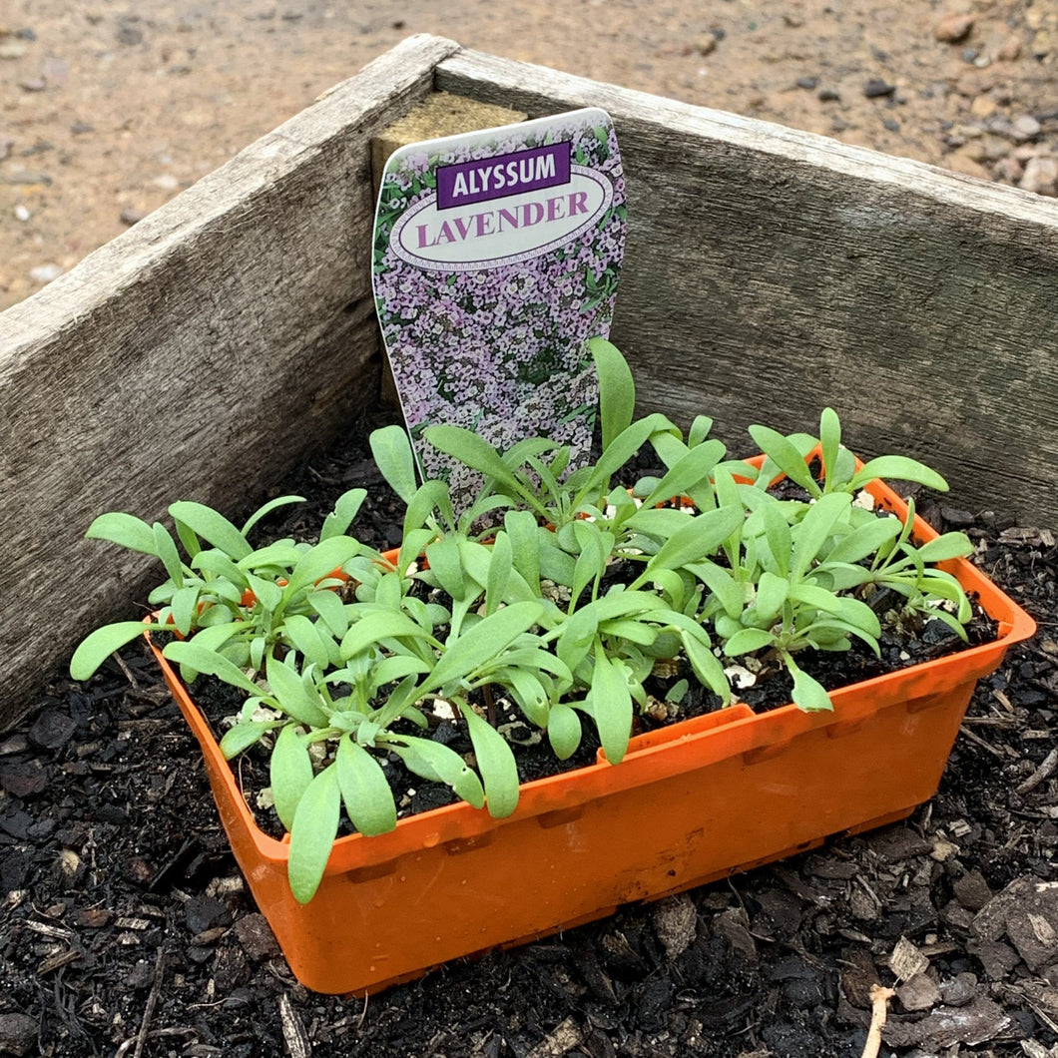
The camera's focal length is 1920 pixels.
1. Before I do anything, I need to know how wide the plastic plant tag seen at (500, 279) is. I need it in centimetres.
5.5 cm
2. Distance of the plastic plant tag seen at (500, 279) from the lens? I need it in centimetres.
43.7 cm
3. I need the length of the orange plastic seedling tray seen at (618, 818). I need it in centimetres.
18.4 cm
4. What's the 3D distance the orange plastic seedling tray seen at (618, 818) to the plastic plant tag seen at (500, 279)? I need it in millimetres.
125 mm
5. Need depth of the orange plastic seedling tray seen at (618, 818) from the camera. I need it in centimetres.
42.8 cm
